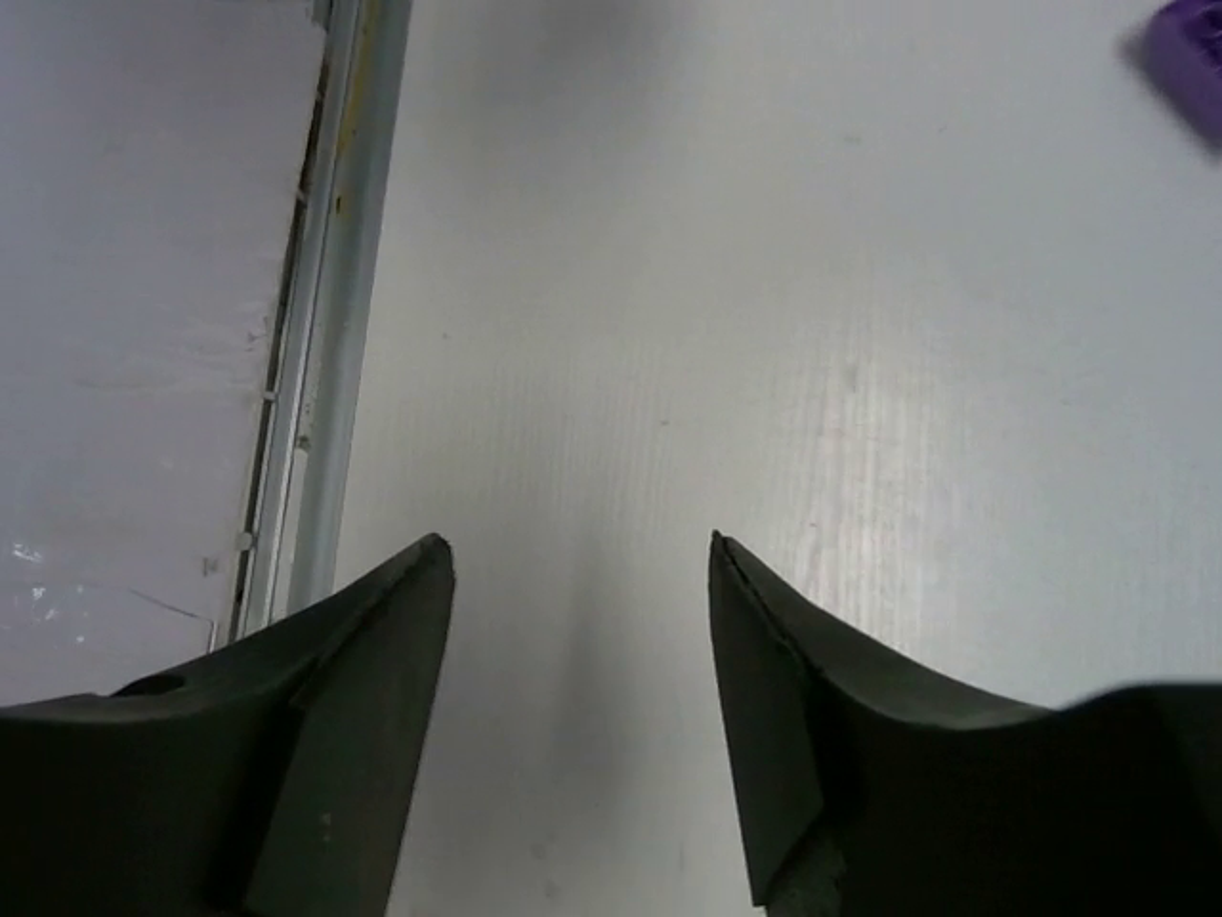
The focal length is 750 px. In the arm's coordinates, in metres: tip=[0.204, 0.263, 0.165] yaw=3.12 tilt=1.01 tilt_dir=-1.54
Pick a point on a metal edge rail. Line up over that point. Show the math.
Metal edge rail: at (354, 287)
Where the gripper would land: (628, 558)
Error right in the image ≈ -0.124 m
Error up in the image ≈ 0.118 m
Image right, in the arm's axes = (cos(yaw), sin(yaw)) = (cos(3.12), sin(3.12)) = (-1.000, 0.022)
Image up, in the arm's axes = (-sin(yaw), cos(yaw)) = (-0.022, -1.000)
Move = error right × image right + error up × image up = -0.124 × (-1.000, 0.022) + 0.118 × (-0.022, -1.000) = (0.121, -0.121) m
Goal = tip + move = (0.204, 0.263) + (0.121, -0.121) = (0.325, 0.142) m
Length of the move = √(0.121² + (-0.121)²) = 0.171 m
Lined up before the move (within 0.02 m)? 0.171 ≥ 0.02, so no
